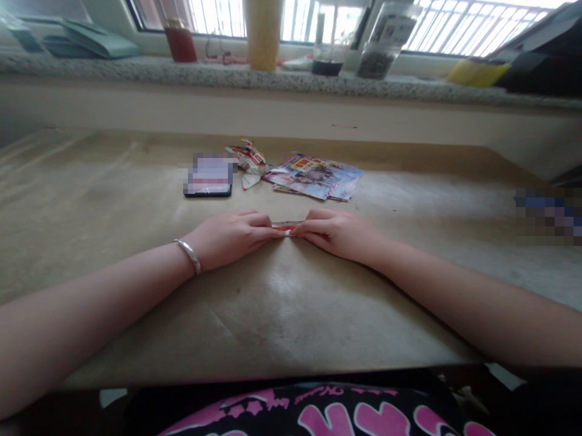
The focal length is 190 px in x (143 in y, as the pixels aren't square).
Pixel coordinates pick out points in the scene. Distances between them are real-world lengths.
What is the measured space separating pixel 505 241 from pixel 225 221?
43.6 cm

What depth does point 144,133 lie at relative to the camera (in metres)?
0.442

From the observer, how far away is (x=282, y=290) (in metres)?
0.227

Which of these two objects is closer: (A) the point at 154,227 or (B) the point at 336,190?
(A) the point at 154,227

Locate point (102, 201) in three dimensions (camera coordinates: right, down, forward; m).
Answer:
(-0.293, -0.034, 0.283)

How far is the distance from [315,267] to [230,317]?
0.124m

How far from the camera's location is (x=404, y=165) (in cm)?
47.3

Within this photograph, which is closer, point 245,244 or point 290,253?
point 245,244

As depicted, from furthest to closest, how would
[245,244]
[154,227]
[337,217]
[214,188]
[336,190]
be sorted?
1. [336,190]
2. [214,188]
3. [154,227]
4. [337,217]
5. [245,244]

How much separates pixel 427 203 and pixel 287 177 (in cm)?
26.9

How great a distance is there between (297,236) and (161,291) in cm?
18.3

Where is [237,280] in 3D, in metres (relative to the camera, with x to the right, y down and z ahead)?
(-0.065, 0.101, 0.230)

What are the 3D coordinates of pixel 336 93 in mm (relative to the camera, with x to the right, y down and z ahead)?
(96, -349, 418)

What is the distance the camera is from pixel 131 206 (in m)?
0.284

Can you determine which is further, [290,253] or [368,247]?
[290,253]

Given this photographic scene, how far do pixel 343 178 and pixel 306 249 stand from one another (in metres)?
0.228

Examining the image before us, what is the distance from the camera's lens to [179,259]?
0.186 meters

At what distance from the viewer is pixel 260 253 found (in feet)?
0.867

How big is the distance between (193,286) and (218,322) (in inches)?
2.35

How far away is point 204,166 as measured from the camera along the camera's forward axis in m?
0.395

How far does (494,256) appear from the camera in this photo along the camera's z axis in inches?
12.04

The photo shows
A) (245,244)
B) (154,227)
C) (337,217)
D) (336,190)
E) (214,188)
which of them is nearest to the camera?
(245,244)

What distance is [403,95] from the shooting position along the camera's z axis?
43.5cm
